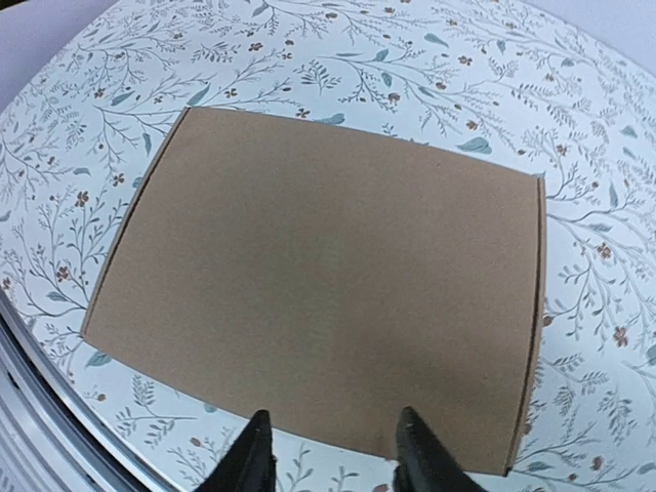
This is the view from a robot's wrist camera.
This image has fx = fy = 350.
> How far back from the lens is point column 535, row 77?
About 32.0 cm.
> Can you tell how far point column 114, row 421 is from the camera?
About 20.7 cm.
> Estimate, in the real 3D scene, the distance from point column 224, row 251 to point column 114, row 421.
About 16.9 cm.
